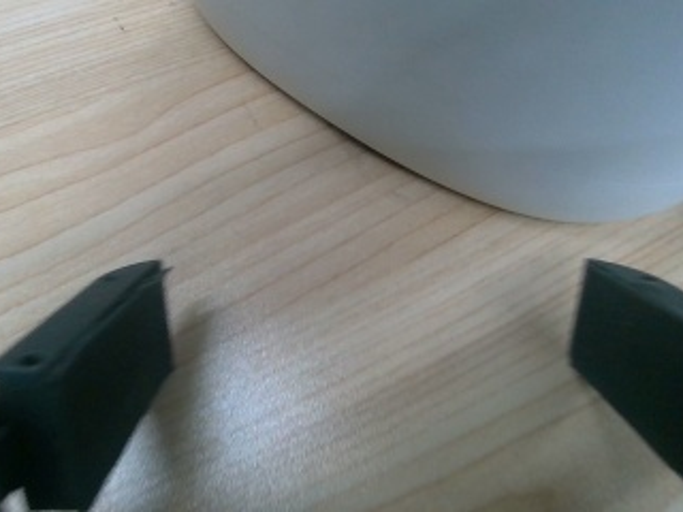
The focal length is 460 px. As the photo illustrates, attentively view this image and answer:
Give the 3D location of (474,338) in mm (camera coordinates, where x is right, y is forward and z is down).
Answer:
(29, 103, 18)

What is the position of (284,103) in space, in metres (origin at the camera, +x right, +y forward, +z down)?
(-0.016, 0.131, -0.043)

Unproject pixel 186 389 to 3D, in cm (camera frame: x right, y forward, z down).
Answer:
(-3.2, 9.5, 2.8)

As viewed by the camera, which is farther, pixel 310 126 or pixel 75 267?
pixel 310 126

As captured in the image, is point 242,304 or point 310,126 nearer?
point 242,304

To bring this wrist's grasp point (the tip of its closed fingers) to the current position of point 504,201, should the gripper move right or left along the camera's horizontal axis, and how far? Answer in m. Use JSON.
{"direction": "right", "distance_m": 0.034}

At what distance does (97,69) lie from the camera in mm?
134

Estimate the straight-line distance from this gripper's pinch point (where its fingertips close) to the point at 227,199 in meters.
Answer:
0.040

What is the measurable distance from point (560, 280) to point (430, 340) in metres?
0.035

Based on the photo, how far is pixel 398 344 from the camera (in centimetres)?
10.1

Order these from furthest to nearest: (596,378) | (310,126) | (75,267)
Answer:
(310,126)
(75,267)
(596,378)

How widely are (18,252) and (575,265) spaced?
13.3cm

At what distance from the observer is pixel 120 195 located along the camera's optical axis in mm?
115

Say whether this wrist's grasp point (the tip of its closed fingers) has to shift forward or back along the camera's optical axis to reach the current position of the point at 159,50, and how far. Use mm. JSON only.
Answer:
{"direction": "forward", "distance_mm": 25}

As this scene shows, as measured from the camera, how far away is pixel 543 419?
96 millimetres

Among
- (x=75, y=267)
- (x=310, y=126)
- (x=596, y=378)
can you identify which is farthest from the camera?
(x=310, y=126)

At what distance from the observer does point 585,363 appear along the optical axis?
0.092 meters

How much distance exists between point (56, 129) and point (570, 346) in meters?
0.141

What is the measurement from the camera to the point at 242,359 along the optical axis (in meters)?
0.098

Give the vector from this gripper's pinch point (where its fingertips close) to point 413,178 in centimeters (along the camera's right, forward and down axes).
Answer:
(1.4, 0.7, -2.8)

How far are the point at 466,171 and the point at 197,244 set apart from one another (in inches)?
2.58

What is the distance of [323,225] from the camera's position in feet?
0.372

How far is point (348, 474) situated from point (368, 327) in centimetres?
3.0

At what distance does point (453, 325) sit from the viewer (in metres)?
0.104

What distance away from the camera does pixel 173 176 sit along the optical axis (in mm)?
118

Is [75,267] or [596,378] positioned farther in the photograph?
[75,267]

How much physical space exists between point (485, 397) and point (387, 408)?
0.021m
